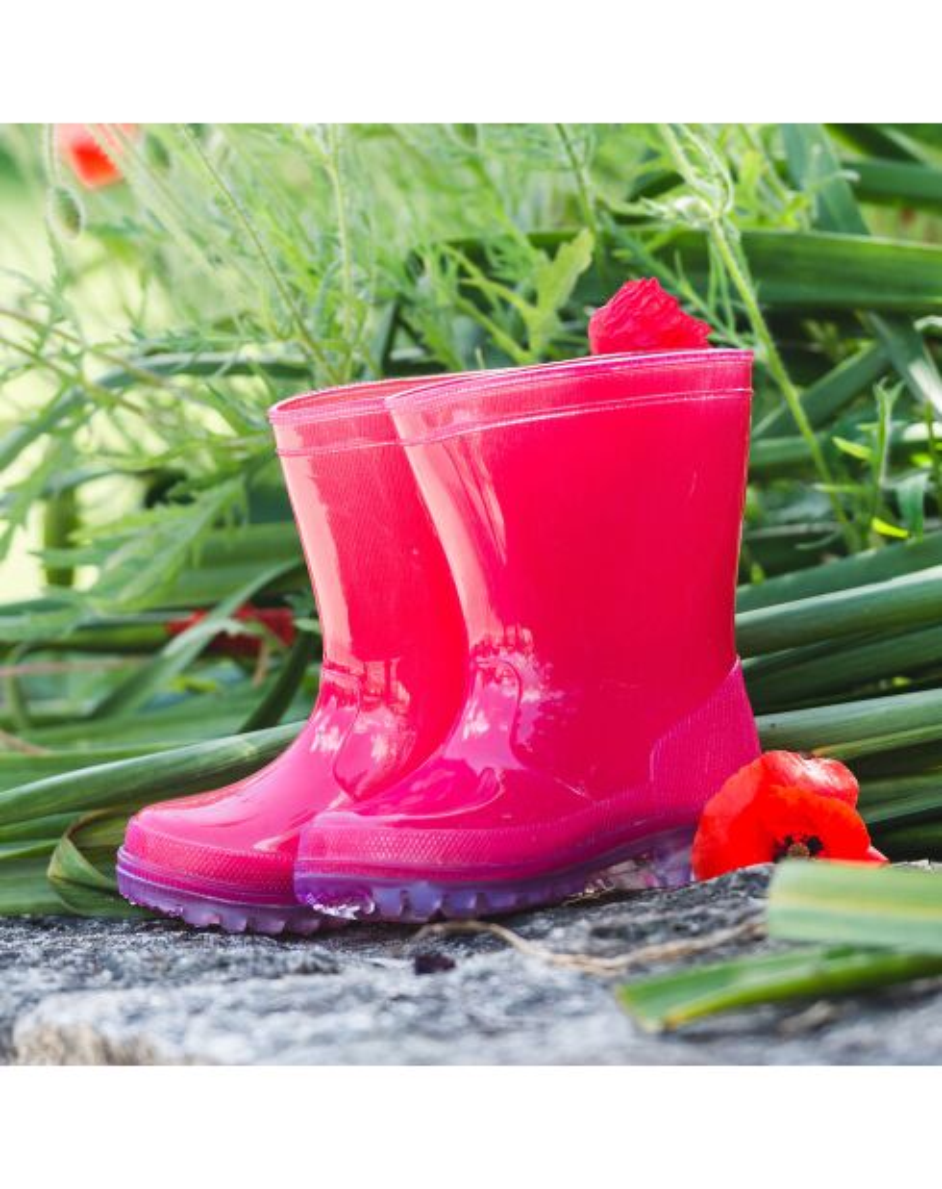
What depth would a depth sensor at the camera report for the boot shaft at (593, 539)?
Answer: 101.9 centimetres
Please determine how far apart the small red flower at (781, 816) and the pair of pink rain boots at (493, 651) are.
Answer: 13.3 centimetres
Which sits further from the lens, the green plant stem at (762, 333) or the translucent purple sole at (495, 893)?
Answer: the green plant stem
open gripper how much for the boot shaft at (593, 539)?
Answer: 11.1 centimetres
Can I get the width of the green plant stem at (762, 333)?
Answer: 0.5 centimetres
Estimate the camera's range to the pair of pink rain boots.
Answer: 103.7 centimetres
